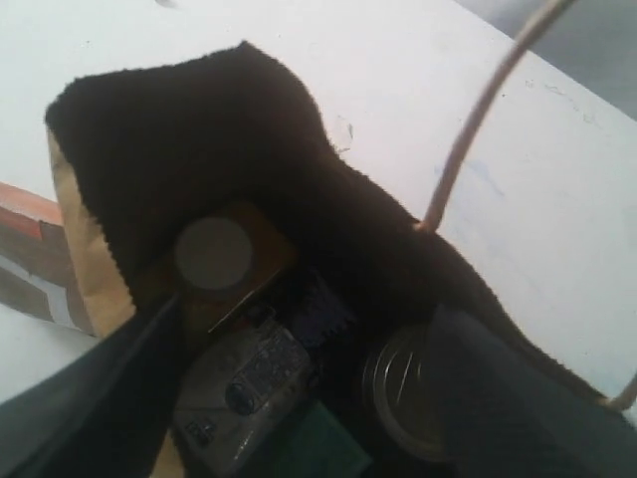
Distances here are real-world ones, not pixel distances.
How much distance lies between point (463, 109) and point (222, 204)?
32.8 centimetres

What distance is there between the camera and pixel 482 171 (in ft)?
1.552

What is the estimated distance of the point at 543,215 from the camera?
462mm

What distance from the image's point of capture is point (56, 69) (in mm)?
451

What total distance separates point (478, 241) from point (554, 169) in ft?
0.392

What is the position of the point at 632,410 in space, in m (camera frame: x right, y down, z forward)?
(0.255, 0.156, 0.399)

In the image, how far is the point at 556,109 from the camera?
0.517 m

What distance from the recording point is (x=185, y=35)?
0.487 metres

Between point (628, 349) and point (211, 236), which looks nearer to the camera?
point (211, 236)

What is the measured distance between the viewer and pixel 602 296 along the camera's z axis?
1.433 feet

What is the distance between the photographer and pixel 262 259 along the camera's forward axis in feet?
0.867

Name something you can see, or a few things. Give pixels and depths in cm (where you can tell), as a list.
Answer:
- bag (85,250): 13.0 cm
- metal jar lid (398,393)
- twisted paper handle (478,119): 49.7 cm
- white-blue carton (250,382)
- pale round cap (211,252): 24.9 cm

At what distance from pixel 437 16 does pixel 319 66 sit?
6.15 inches

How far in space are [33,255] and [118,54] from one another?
29.0 centimetres

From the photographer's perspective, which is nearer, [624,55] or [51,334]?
[51,334]

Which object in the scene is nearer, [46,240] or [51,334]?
[46,240]

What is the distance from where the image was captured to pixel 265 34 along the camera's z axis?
0.502m

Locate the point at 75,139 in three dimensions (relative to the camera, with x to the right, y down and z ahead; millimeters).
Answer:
(-64, -20, 131)
